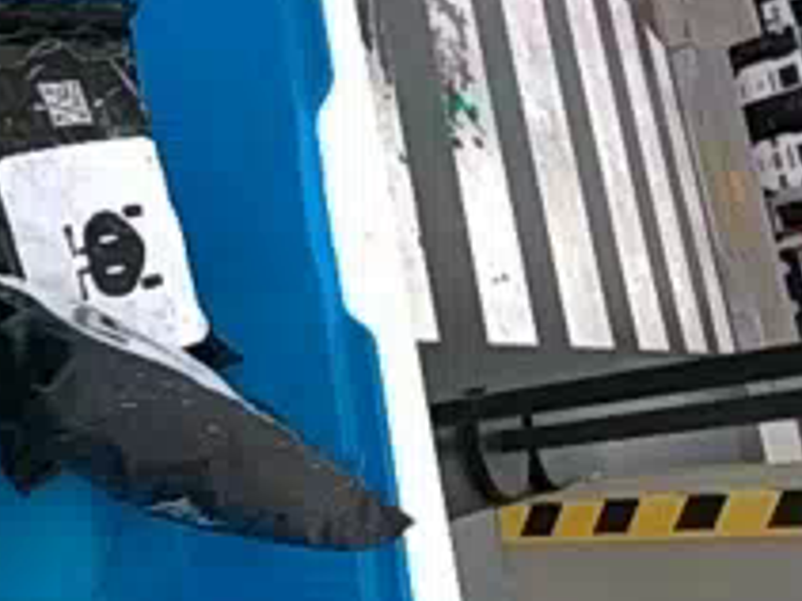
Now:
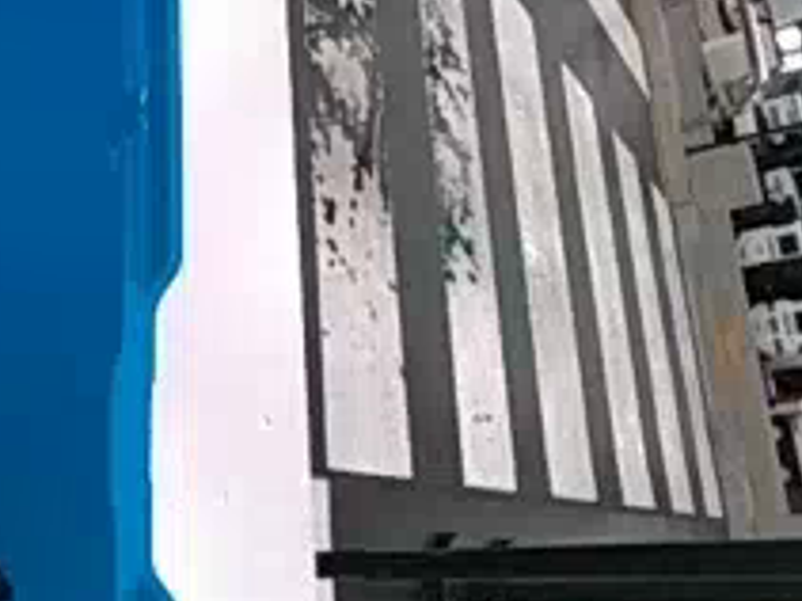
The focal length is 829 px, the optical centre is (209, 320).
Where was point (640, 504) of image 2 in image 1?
[655, 347]
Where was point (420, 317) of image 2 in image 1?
[431, 188]
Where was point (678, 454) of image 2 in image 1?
[689, 295]
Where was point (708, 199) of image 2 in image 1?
[706, 38]
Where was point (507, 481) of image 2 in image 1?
[527, 336]
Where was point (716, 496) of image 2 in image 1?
[728, 333]
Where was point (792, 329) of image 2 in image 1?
[796, 161]
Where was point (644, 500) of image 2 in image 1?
[658, 343]
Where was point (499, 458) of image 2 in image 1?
[518, 315]
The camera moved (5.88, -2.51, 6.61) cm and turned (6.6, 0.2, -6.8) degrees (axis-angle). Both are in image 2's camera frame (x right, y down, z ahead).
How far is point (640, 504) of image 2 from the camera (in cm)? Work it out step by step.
In image 1: (655, 347)
Lens distortion: small
With the camera's turn undone = (655, 347) rotated by (-6.6, -0.2, 6.8) degrees = (645, 496)
Shift in y = 496 - 504 = -8 px, too small to triangulate
Estimated depth ≈ 372.7 cm
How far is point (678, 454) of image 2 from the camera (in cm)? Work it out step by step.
In image 1: (689, 295)
Lens distortion: small
With the camera's turn undone = (689, 295) rotated by (-6.6, -0.2, 6.8) degrees = (682, 448)
Shift in y = 448 - 454 = -6 px, too small to triangulate
Estimated depth ≈ 451.6 cm
